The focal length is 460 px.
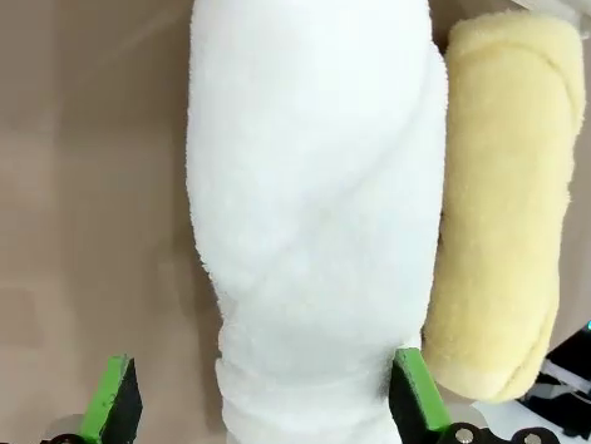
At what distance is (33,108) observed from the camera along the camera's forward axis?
0.440ft

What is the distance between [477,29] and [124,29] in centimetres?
15.7

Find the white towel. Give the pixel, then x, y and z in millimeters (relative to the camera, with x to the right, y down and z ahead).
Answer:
(315,218), at (6, -1, 128)

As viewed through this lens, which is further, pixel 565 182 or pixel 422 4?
pixel 565 182

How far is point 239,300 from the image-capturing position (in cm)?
13.7

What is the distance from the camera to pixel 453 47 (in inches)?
8.23

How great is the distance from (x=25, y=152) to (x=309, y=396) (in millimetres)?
127

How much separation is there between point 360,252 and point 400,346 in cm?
4.0

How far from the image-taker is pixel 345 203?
0.129 m

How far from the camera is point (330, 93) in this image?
12.0 centimetres

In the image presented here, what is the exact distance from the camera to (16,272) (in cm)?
14.1

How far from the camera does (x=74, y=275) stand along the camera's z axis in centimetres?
15.4

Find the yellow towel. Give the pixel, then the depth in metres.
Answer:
(503, 207), 0.206 metres

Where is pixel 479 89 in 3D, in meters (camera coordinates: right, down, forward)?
(0.088, -0.063, 0.198)

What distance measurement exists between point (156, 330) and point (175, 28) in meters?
0.120

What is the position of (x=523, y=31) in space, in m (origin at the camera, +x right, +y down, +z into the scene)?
(0.107, -0.088, 0.180)

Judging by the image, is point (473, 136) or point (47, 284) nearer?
point (47, 284)

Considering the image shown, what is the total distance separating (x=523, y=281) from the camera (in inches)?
8.36
